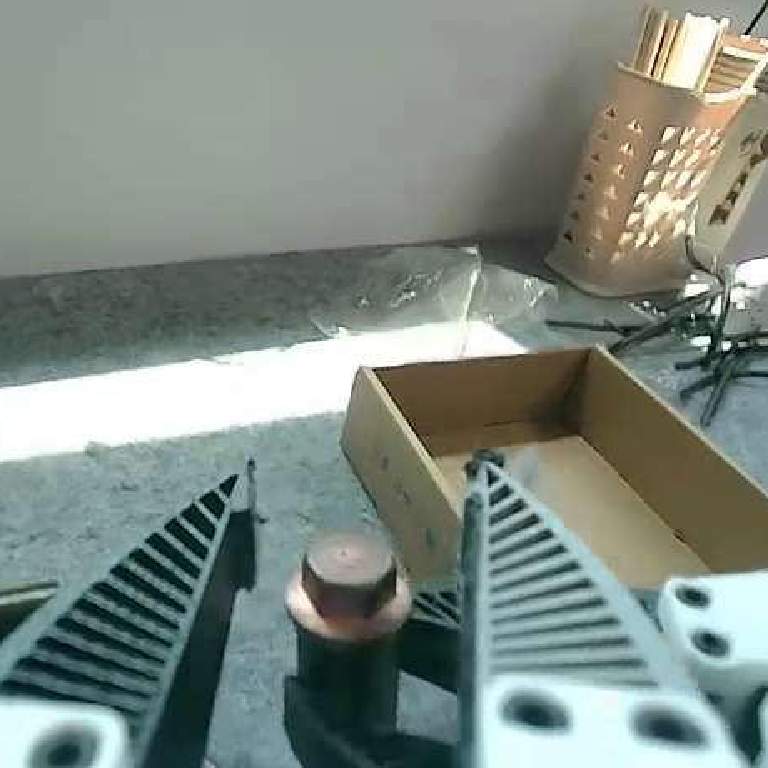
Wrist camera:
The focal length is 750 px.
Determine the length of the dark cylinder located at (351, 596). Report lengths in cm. Roughly 3.1 centimeters at its longest.
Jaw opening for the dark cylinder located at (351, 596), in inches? Around 0.6 inches, I'd say.
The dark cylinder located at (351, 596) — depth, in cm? About 12.0 centimeters.
